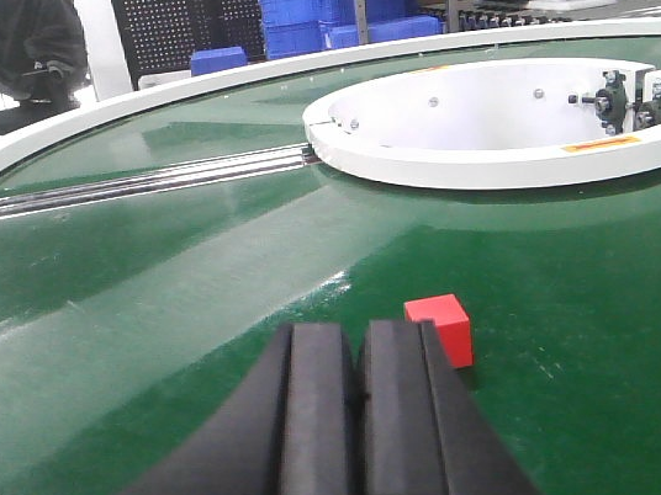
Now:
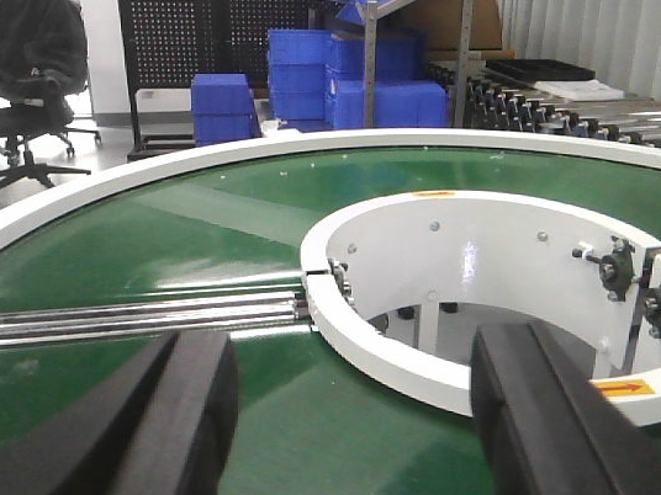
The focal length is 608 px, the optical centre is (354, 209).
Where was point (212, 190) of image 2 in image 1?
[217, 105]
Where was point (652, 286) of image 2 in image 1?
[645, 100]
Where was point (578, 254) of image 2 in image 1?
[574, 99]
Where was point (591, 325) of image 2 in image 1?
hidden
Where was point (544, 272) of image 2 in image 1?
[544, 128]
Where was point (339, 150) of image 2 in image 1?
[337, 67]
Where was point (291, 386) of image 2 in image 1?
[305, 198]
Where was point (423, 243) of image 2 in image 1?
[424, 119]
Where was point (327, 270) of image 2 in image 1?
[330, 121]
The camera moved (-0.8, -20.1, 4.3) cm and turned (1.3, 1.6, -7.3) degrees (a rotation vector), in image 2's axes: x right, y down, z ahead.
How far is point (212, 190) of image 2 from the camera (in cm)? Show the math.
Match in image 1: (217, 105)
Lens distortion: small
With the camera's turn undone = (217, 105) rotated by (-1.3, -1.6, 7.3) degrees = (213, 101)
Disparity in y = 101 - 190 = -89 px
Pixels from centre = 101 - 209 = -108 px
Depth = (focal length × move down - pixels from centre × move ahead) / disparity = (608 × (-20.1) - (-108) × 4.3) / (-89) = (-12220.8 - (-464.4)) / (-89) = -11756.4 / (-89) = 132.1 cm
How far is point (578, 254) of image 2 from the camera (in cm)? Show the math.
Match in image 1: (574, 99)
Lens distortion: small
With the camera's turn undone = (574, 99) rotated by (-1.3, -1.6, 7.3) degrees = (565, 142)
Disparity in y = 142 - 254 = -112 px
Pixels from centre = 142 - 209 = -67 px
Depth = (focal length × move down - pixels from centre × move ahead) / disparity = (608 × (-20.1) - (-67) × 4.3) / (-112) = (-12220.8 - (-288.1)) / (-112) = -11932.7 / (-112) = 106.5 cm
